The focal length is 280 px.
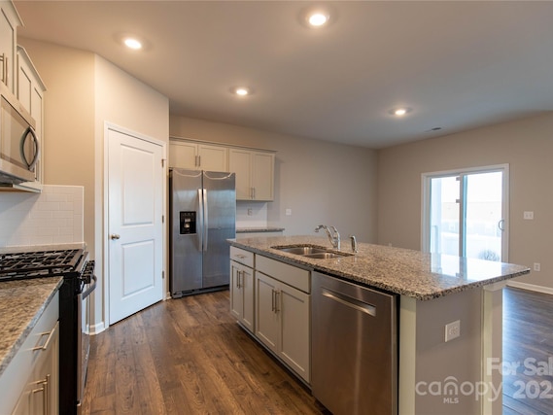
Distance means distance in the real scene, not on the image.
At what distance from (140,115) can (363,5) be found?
98.9 inches

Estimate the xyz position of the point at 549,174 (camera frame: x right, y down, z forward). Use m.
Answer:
(3.93, -0.48, 4.09)

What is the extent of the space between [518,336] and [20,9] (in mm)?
4996

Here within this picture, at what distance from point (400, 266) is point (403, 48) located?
2.01m

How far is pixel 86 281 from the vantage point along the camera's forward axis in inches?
61.7

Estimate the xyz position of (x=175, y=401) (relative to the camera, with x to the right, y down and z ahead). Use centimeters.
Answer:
(-64, 122, 178)

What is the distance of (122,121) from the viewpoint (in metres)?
2.99

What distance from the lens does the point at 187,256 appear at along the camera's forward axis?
12.5ft

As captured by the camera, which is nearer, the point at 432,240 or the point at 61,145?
the point at 61,145

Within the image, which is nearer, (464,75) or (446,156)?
(464,75)

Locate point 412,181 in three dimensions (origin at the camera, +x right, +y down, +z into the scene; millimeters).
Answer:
(2875, -555, 6002)

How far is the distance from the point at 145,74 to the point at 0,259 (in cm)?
222

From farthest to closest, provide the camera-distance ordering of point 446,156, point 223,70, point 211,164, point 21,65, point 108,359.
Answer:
point 446,156 > point 211,164 > point 223,70 > point 108,359 > point 21,65

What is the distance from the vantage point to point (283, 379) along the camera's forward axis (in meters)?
2.02

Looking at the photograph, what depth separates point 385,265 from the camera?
1683mm

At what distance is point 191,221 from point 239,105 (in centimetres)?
174

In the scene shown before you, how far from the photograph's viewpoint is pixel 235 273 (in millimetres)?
2829

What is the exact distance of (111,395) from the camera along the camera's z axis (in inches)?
72.2

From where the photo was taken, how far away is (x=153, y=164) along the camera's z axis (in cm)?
340

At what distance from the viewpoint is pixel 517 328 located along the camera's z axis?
9.40 ft

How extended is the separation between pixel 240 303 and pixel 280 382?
89cm

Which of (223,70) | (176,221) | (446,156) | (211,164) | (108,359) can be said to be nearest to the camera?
(108,359)

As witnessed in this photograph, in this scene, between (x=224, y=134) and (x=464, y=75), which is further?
(x=224, y=134)
